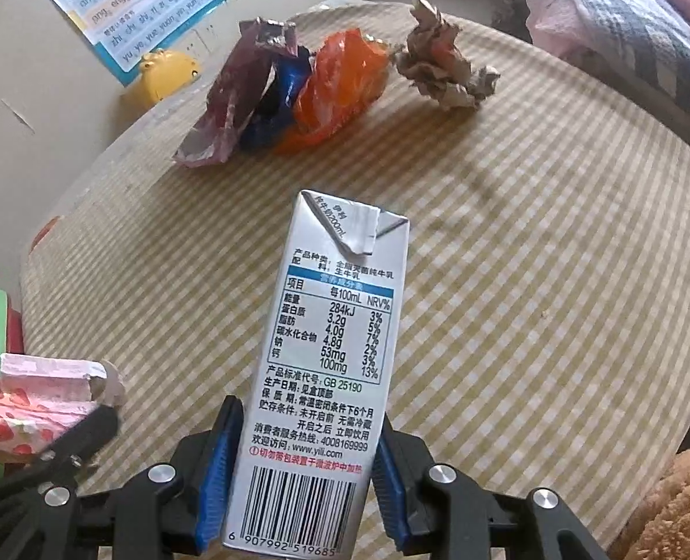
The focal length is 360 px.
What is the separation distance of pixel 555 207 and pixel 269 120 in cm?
19.0

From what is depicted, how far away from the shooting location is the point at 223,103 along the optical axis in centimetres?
24.2

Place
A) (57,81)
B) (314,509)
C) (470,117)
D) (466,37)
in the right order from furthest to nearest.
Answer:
(57,81) → (466,37) → (470,117) → (314,509)

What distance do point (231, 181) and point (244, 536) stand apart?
225 mm

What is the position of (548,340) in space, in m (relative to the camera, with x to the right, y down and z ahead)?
(0.100, 0.026, 0.152)

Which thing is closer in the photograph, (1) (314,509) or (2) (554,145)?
(1) (314,509)

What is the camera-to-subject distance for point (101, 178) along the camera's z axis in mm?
300

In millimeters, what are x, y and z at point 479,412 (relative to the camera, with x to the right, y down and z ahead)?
(61, 57, 144)

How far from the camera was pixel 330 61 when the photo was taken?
20.0 cm

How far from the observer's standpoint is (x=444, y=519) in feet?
0.201

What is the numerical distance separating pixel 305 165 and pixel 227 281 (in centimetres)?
9.4

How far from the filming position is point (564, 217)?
0.179m

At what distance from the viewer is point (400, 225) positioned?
11.5cm

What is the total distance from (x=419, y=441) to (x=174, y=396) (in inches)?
5.68

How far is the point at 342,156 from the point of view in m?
0.230

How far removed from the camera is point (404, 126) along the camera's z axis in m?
0.233

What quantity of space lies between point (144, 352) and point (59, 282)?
148 mm

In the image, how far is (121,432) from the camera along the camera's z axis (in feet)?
0.561

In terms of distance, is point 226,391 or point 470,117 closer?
point 226,391

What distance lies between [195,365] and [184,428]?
36mm

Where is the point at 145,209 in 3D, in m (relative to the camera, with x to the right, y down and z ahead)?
(-0.158, -0.061, 0.253)

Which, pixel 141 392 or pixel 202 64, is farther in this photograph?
pixel 202 64

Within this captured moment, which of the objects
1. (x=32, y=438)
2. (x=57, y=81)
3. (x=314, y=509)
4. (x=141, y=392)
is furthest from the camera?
(x=57, y=81)
